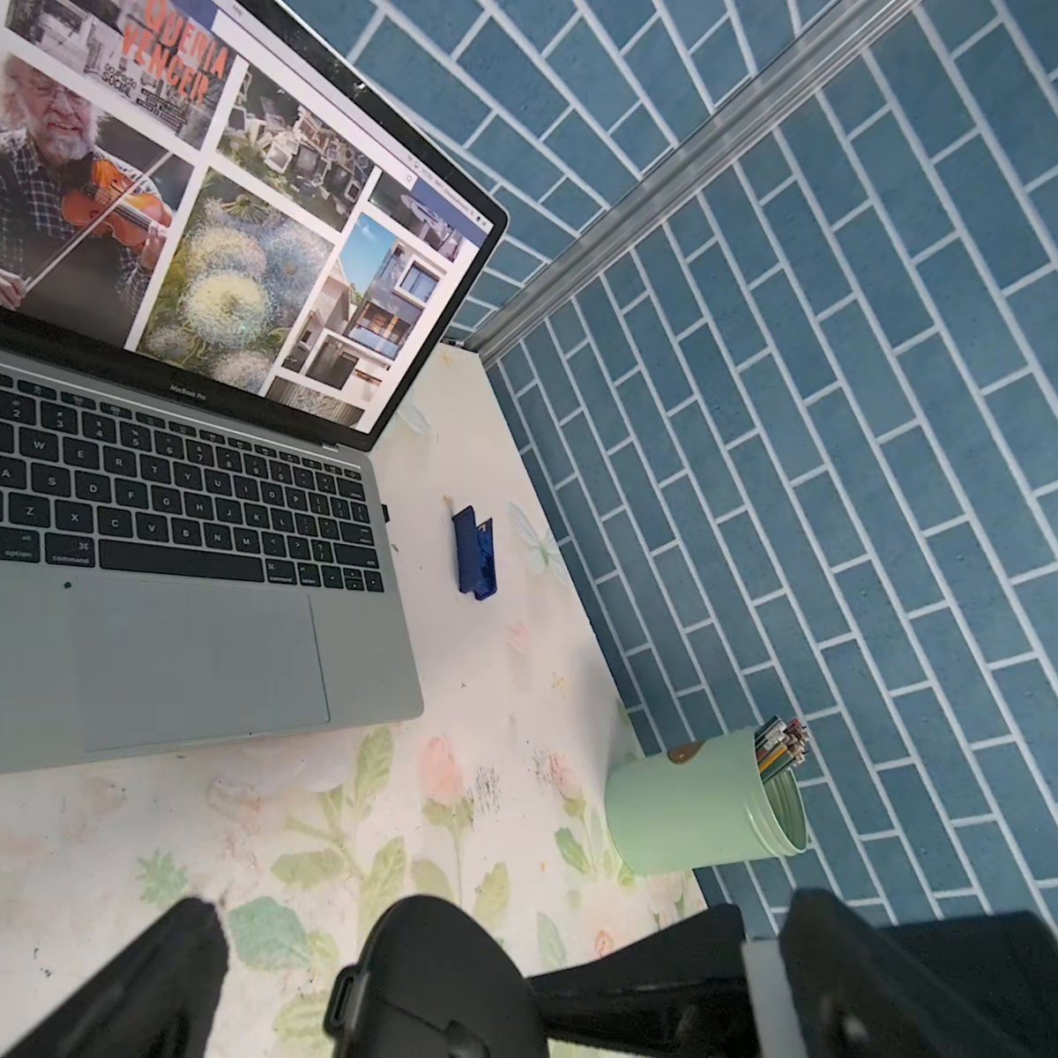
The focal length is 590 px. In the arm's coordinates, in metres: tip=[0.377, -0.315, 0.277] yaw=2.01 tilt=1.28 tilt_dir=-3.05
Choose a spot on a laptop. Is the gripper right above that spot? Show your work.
Laptop: at (172, 244)
Where the gripper would land: (10, 994)
Offset right in the picture ≈ -0.083 m (measured parallel to the ground, though from here the point appears right of the landing spot)
Offset up in the picture ≈ 0.317 m
Picture right, in the arm's axes = (cos(yaw), sin(yaw)) = (cos(2.01), sin(2.01)) = (-0.425, 0.905)
Picture up, in the arm's axes = (-sin(yaw), cos(yaw)) = (-0.905, -0.425)
Move = offset right × picture right + offset up × picture up = -0.083 × (-0.425, 0.905) + 0.317 × (-0.905, -0.425) = (-0.252, -0.210) m
Goal = tip + move = (0.377, -0.315) + (-0.252, -0.210) = (0.125, -0.525) m
Distance to move = √((-0.252)² + (-0.210)²) = 0.328 m
Lined up (within 0.02 m)? 0.328 ≥ 0.02, so no
